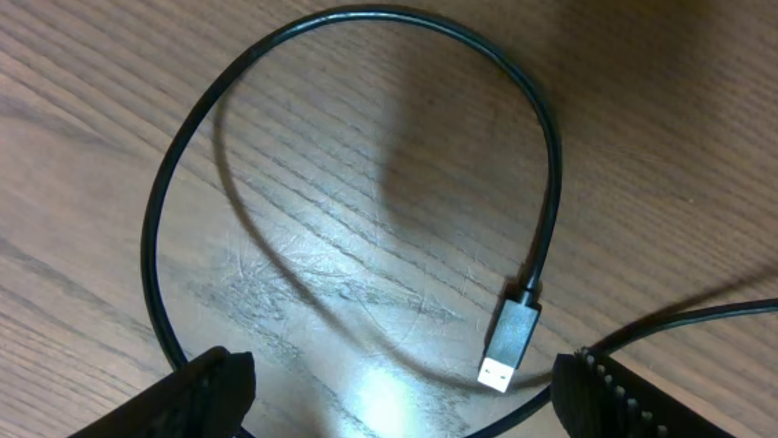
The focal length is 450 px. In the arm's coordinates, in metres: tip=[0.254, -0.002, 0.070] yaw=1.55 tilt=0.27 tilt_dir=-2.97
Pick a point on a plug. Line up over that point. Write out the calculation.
Plug: at (519, 314)
Where the gripper would land: (413, 263)
Error right in the image ≈ 0.041 m
Error up in the image ≈ -0.018 m
Image right, in the arm's axes = (cos(yaw), sin(yaw)) = (cos(1.55), sin(1.55)) = (0.021, 1.000)
Image up, in the arm's axes = (-sin(yaw), cos(yaw)) = (-1.000, 0.021)
Move = error right · image right + error up · image up = 0.041 · (0.021, 1.000) + (-0.018) · (-1.000, 0.021) = (0.019, 0.041) m
Goal = tip + move = (0.254, -0.002) + (0.019, 0.041) = (0.273, 0.039) m
Length of the move = √(0.019² + 0.041²) = 0.045 m
Already lined up (within 0.02 m)? 0.045 ≥ 0.02, so no
